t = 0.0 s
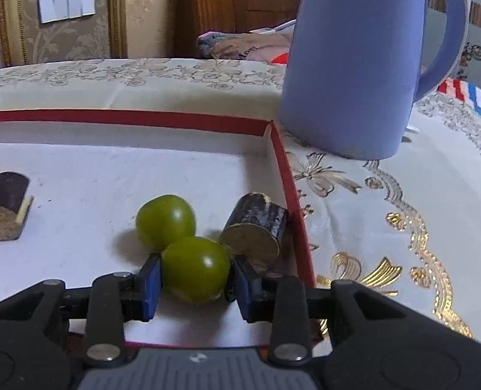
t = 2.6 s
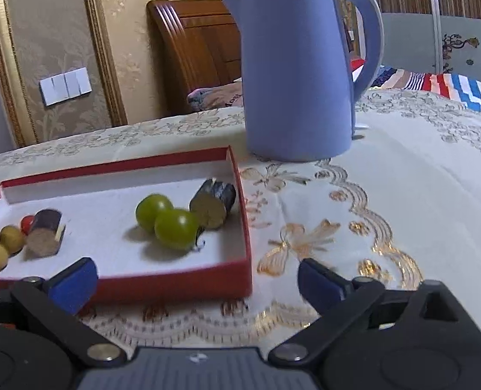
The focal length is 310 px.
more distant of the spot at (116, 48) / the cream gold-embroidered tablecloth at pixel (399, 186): The spot at (116, 48).
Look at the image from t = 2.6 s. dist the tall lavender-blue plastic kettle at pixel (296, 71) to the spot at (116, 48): 38.0 inches.
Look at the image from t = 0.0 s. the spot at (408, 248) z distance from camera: 8.3 inches.
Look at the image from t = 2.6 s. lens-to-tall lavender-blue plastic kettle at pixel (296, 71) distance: 13.8 inches.
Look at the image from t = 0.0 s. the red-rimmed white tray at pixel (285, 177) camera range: 8.2 inches.
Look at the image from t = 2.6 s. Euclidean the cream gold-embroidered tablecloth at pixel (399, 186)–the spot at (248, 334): 8.9 inches.
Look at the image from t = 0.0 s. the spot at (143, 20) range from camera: 38.0 inches.
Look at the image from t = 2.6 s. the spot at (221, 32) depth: 51.9 inches.
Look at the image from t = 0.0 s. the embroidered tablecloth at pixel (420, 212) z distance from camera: 9.7 inches.
